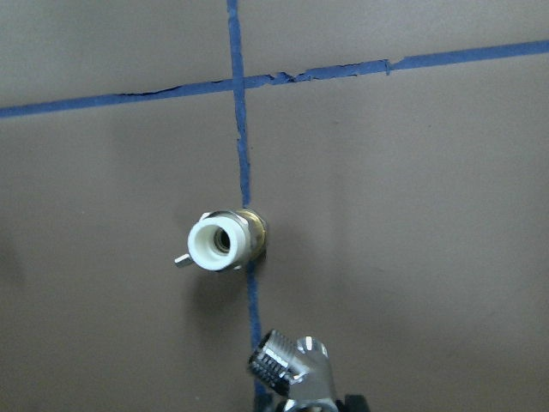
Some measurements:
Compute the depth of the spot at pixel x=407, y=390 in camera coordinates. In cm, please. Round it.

32 centimeters

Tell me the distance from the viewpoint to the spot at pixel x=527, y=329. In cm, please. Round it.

31 centimeters

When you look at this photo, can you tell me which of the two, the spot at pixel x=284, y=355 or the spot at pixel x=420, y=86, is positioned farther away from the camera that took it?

the spot at pixel x=420, y=86

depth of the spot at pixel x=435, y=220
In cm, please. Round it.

32 centimeters

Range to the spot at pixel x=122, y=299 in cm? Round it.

36 centimeters

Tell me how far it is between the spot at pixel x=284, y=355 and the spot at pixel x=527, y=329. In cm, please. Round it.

24 centimeters

